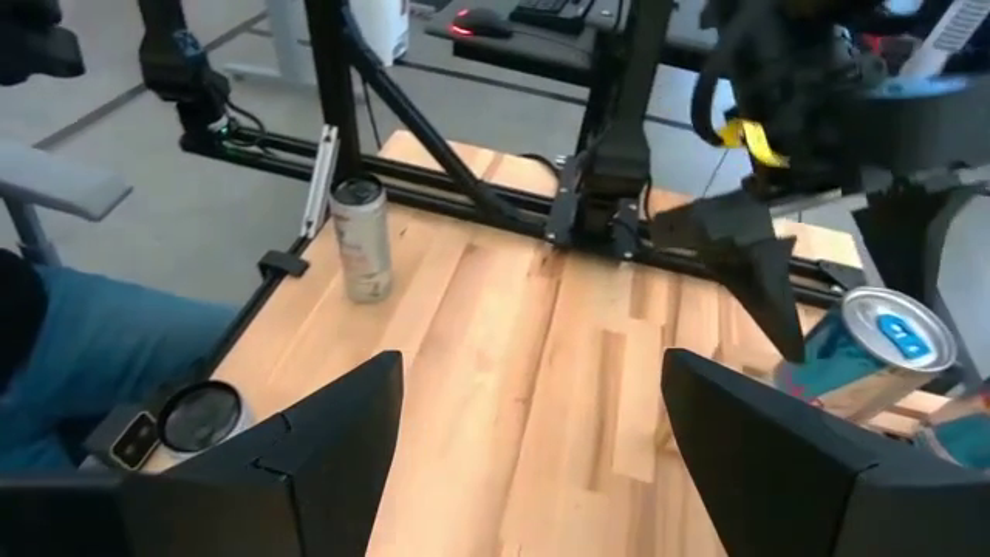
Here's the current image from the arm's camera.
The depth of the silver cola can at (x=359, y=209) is 498 millimeters.
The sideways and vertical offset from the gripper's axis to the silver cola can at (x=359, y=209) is 143 millimeters to the left and 53 millimeters down.
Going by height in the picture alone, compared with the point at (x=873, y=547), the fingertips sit higher.
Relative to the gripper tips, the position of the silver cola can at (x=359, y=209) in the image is higher.
